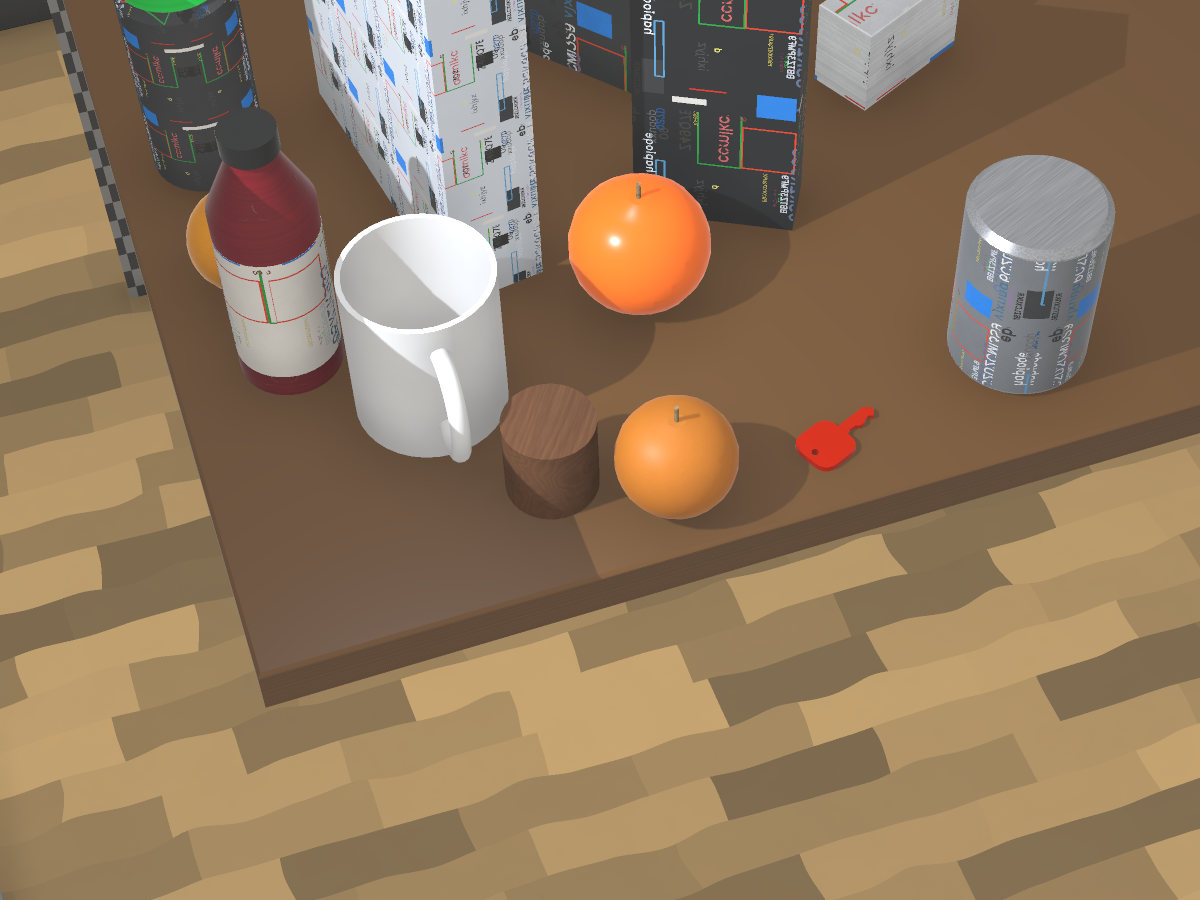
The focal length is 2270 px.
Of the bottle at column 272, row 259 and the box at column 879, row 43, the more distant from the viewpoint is the box.
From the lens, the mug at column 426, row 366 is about 112.6 centimetres away.
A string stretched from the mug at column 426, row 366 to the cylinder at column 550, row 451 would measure 7.5 centimetres.
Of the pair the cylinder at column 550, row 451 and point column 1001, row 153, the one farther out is point column 1001, row 153.
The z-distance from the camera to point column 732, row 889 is 201.4 centimetres.
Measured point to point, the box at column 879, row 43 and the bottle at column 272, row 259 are 39.0 centimetres apart.
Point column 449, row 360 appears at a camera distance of 111.3 centimetres.
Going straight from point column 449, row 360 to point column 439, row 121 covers 12.4 centimetres.
